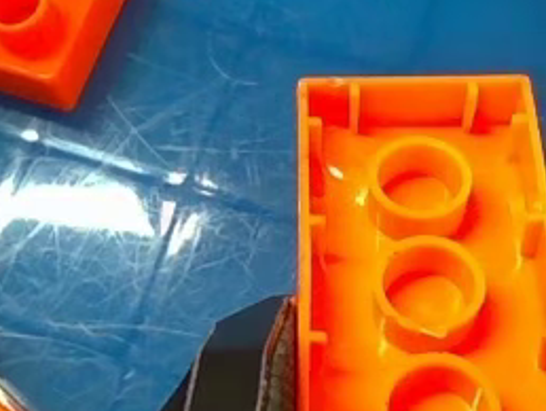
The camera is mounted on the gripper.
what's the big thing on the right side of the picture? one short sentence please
it's an orange plastic toy brick lying with its hollow underside facing up.
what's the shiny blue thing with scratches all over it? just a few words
a scratched, glossy surface
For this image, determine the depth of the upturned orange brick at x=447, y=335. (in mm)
90
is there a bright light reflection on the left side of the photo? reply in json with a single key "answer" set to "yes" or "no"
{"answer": "yes"}
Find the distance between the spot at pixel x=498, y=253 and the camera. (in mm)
100
